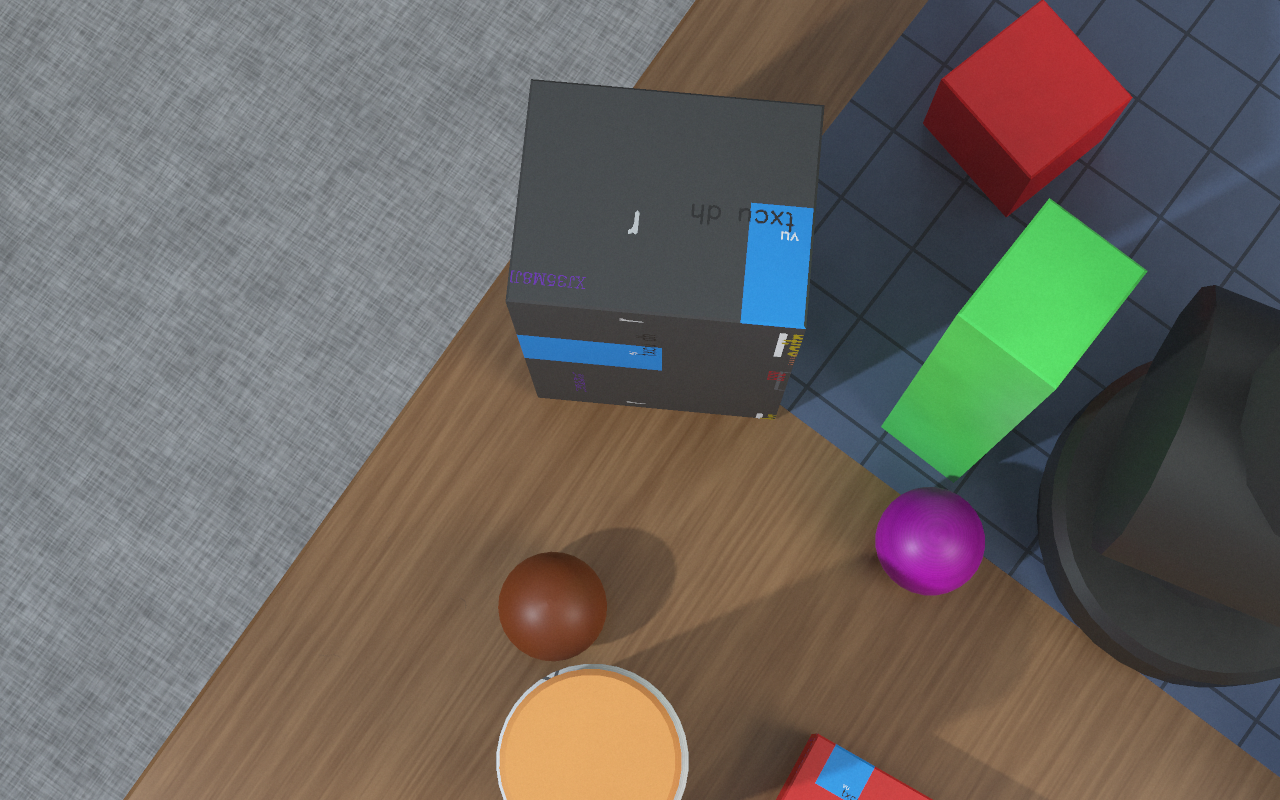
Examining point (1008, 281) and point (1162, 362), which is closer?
point (1008, 281)

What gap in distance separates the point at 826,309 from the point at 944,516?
0.101 m

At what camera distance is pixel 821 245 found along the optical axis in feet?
2.352

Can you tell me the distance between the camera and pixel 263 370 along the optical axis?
1542mm

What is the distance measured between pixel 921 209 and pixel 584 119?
0.656 feet

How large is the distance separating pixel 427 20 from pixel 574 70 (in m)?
0.137

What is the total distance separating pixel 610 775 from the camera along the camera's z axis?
0.561 metres

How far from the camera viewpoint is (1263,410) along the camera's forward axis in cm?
52.1

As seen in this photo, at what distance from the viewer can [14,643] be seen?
150.1 centimetres

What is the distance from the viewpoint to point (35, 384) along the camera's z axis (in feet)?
5.057

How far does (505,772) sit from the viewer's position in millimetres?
561

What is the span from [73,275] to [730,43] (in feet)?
3.199

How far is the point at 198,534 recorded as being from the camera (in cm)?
151.6

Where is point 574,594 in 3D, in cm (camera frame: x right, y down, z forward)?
(-2.3, 6.9, 65.5)

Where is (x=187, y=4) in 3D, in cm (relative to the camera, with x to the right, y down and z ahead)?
(-39.6, -34.6, 160.4)

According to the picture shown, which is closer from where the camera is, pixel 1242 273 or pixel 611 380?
pixel 611 380

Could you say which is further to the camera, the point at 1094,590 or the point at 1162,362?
the point at 1094,590
